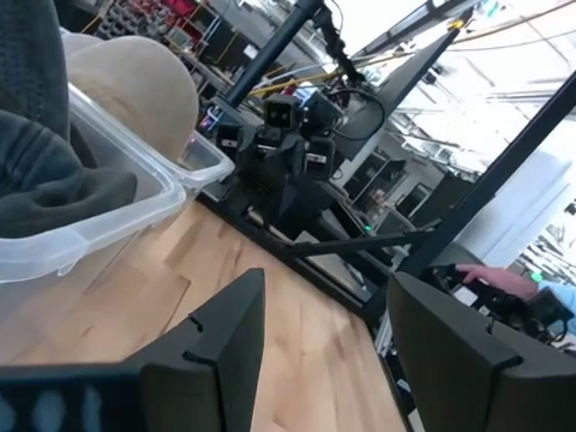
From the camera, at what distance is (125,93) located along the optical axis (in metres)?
0.338

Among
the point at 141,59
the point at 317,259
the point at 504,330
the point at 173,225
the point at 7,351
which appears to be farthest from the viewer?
the point at 317,259

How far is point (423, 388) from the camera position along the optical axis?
0.084 metres

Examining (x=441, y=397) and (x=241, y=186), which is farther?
(x=241, y=186)

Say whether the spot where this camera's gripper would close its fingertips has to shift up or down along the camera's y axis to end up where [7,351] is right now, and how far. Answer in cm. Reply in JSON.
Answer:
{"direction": "down", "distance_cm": 6.4}

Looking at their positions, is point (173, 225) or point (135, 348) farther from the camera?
point (173, 225)

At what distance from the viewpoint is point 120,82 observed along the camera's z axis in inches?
13.41

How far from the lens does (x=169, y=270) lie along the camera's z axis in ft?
1.429

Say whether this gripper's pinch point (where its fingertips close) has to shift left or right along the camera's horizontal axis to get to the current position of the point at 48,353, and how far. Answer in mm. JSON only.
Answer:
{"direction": "left", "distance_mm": 171}

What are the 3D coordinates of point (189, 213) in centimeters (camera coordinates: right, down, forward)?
(-14.9, -0.5, 59.2)

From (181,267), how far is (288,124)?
0.973 feet

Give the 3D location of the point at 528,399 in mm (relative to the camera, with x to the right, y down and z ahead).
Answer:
(34, 26, 54)

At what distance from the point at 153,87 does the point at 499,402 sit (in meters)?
0.372

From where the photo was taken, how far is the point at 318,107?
0.626m

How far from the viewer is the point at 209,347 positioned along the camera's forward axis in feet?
0.206

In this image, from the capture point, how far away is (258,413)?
0.343 meters

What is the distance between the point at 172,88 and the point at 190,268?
0.206 meters

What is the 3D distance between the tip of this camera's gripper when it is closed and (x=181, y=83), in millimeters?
343

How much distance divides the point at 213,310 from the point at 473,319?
0.052 meters

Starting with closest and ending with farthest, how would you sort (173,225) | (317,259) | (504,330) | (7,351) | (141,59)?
(504,330), (7,351), (141,59), (173,225), (317,259)

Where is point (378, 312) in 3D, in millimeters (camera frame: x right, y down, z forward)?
(169, 180, 720)

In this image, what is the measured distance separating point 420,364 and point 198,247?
0.464 m

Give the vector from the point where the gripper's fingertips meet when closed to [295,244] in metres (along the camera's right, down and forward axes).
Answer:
(0.002, 0.031, 0.582)

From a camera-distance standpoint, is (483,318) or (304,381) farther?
(304,381)

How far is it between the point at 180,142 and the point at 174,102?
1.52 inches

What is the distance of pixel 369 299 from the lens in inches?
28.64

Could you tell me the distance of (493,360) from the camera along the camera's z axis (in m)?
0.062
